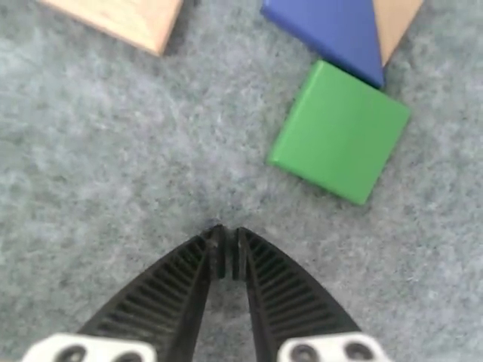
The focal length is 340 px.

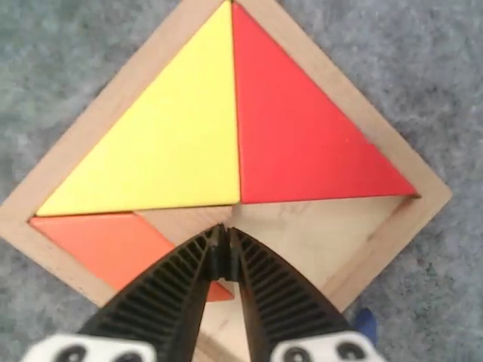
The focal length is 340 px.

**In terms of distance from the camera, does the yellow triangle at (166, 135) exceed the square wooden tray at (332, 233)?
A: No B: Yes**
A

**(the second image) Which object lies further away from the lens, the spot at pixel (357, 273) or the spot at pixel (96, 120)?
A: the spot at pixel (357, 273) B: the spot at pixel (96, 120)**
A

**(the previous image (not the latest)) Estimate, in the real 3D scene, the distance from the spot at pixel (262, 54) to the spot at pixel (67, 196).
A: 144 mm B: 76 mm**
B

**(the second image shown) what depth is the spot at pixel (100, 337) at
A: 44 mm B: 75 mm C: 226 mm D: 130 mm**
B

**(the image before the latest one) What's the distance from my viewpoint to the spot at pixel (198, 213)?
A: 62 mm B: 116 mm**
B

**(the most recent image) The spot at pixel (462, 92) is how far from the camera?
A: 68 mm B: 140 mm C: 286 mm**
B

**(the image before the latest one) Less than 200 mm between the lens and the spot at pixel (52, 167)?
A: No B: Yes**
B

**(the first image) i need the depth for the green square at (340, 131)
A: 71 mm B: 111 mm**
B

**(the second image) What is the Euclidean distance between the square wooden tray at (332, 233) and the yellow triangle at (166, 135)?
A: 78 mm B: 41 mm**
A

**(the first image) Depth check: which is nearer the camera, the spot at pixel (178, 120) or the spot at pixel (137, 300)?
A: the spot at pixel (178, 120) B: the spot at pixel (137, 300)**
B

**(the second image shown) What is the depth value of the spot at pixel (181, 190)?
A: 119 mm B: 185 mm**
A

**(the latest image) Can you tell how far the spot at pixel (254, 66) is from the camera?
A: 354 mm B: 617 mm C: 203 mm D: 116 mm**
D

